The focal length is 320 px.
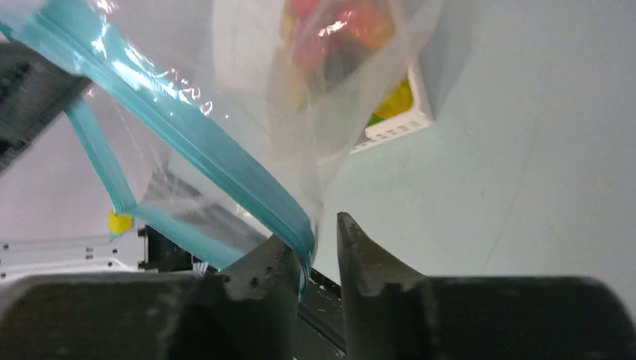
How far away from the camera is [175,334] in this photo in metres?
0.03

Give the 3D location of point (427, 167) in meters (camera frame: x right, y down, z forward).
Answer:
(0.130, -0.017, 0.393)

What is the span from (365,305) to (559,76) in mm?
365

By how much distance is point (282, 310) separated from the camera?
9.1 cm

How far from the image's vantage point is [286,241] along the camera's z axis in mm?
106

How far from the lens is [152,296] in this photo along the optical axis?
0.110 ft

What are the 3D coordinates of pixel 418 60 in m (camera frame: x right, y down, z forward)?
(0.126, -0.155, 0.412)

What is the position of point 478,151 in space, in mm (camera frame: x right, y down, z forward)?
(177, -34, 360)

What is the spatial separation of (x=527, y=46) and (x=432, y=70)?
0.332 feet

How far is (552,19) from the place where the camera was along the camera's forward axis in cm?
33.0

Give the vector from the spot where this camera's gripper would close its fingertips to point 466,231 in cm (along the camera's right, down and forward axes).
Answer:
(16.3, 3.9, 21.0)

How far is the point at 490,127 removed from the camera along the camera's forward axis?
355mm

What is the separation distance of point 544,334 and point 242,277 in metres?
0.06

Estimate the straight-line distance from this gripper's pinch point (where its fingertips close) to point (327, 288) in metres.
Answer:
0.34

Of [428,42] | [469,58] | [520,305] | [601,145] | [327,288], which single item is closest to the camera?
[520,305]

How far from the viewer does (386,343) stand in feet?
0.19

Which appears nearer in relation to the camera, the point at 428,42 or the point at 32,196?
the point at 428,42

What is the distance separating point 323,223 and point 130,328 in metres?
0.45

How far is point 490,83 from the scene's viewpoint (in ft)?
1.18

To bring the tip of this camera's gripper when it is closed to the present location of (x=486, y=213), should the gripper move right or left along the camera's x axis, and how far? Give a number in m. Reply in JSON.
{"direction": "right", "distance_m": 0.181}

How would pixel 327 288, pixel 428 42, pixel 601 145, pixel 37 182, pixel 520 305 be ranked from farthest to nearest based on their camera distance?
pixel 37 182 > pixel 327 288 > pixel 428 42 > pixel 601 145 > pixel 520 305

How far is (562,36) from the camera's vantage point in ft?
1.06

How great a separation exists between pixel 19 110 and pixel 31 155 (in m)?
0.58

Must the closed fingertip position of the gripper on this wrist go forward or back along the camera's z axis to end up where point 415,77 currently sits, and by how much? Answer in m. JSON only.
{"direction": "forward", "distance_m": 0.193}

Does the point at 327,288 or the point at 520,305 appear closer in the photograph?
the point at 520,305

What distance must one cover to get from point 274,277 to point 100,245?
0.47 m
